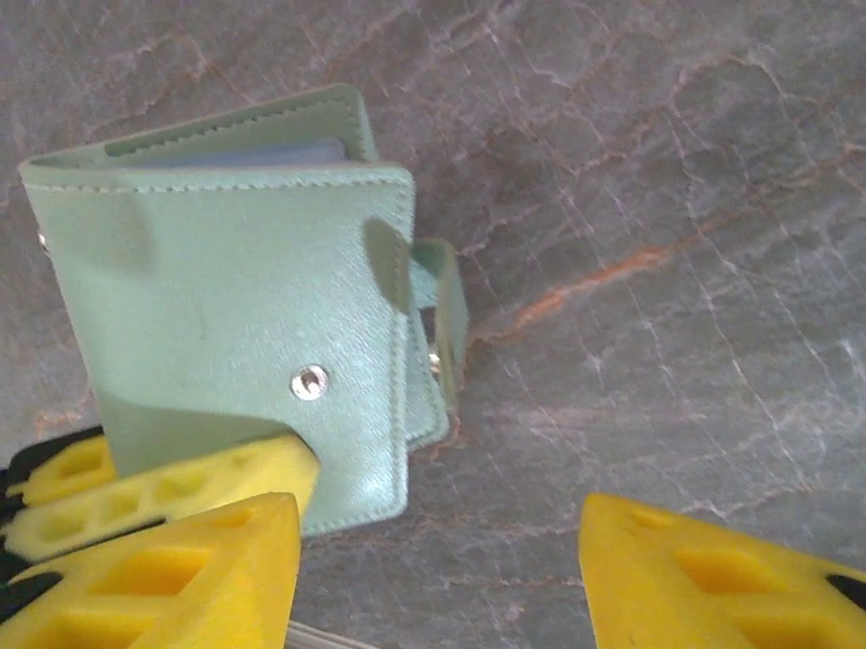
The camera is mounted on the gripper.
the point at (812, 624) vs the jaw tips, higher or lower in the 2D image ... Lower.
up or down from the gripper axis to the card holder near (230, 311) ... Up.
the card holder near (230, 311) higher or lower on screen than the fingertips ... Higher.
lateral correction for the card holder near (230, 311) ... Left: 5 centimetres.
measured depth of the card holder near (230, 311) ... 12 centimetres.
